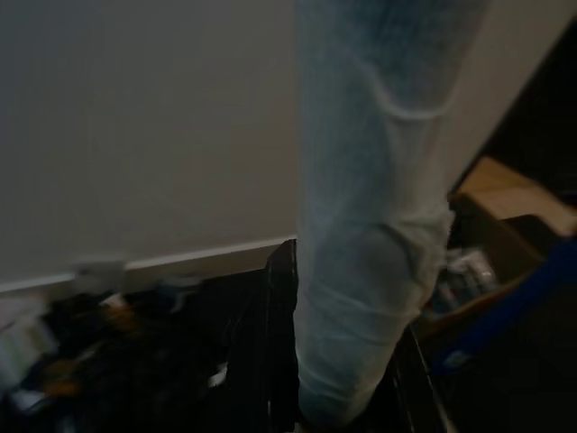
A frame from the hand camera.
Query: the depth at the spot at pixel (18, 345)?
Result: 56.1 cm
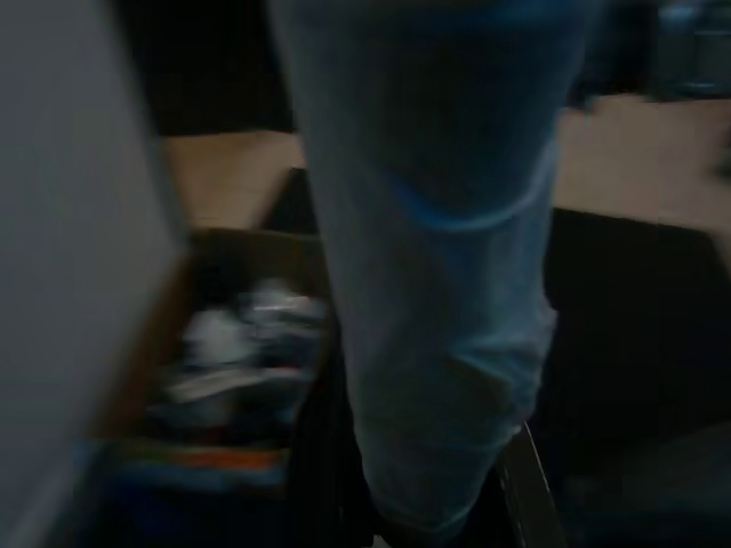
Query: the depth at the spot at pixel (235, 307)?
Result: 75.0 cm
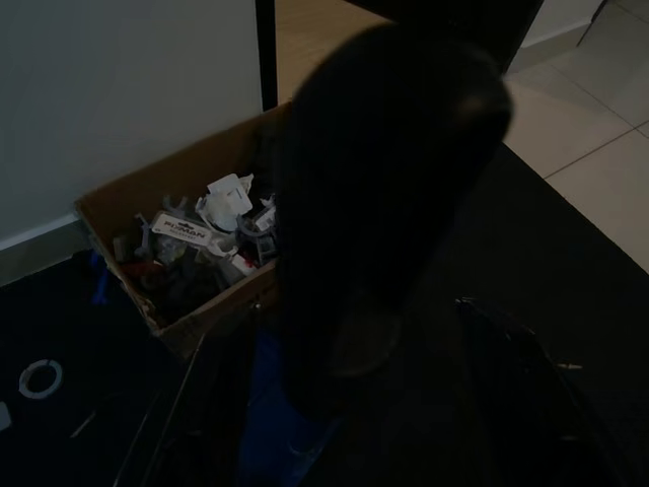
Query: the depth at the spot at pixel (198, 431)?
Result: 6.7 cm
